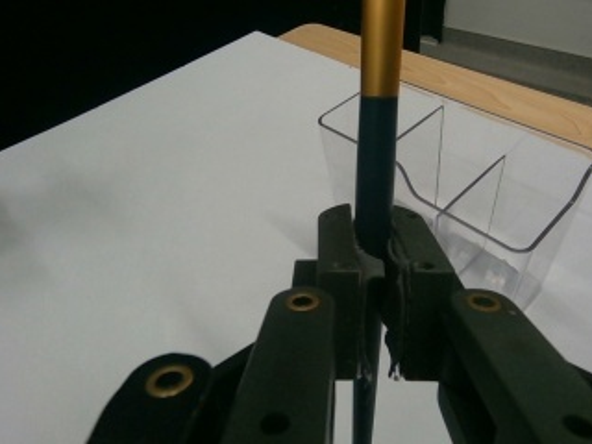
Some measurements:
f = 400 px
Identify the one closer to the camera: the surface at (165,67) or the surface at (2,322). The surface at (2,322).
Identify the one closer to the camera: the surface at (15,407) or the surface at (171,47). The surface at (15,407).
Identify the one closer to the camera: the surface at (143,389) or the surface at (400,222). The surface at (143,389).
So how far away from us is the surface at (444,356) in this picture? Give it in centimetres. 7.3 cm.
